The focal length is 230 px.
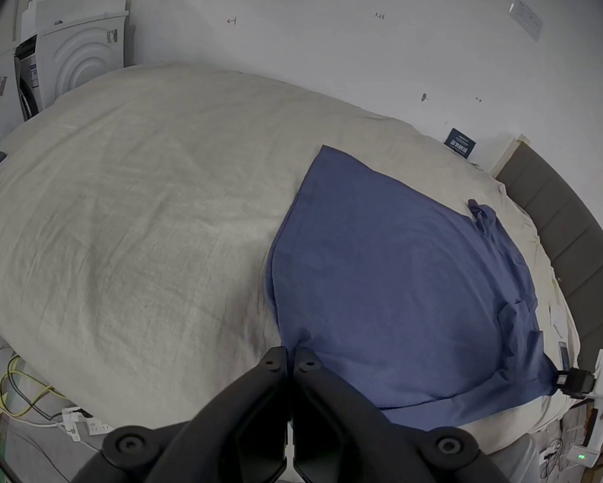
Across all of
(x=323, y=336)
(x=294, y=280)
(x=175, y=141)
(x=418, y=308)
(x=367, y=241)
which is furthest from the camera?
(x=175, y=141)

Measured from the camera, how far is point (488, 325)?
30.3 centimetres

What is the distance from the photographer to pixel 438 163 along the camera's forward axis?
2.288ft

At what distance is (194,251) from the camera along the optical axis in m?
0.244

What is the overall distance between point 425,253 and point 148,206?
17.01 inches

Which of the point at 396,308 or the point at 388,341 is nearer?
the point at 388,341

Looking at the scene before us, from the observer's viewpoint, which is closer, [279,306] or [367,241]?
[279,306]

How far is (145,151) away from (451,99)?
49.54 inches

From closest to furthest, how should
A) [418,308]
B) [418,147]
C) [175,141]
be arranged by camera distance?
[418,308] < [175,141] < [418,147]

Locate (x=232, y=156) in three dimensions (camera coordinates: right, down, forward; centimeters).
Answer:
(-11.9, -14.9, 37.5)

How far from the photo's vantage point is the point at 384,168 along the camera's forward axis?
0.512 m

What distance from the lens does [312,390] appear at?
7.1 centimetres

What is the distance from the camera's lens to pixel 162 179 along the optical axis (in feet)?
0.978

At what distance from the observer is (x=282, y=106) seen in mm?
608

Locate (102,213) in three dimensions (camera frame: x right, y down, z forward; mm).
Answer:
(-265, -41, 233)

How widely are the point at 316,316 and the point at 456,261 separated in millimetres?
309

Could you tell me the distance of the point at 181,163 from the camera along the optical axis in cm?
33.2

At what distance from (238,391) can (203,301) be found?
16.5 cm

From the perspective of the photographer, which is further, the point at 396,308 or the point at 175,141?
the point at 175,141

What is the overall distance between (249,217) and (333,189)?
16.2cm

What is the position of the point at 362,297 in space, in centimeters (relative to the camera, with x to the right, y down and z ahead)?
(7.5, 6.8, 27.2)

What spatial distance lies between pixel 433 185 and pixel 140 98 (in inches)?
33.67

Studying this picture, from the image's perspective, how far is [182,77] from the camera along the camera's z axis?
0.652 metres
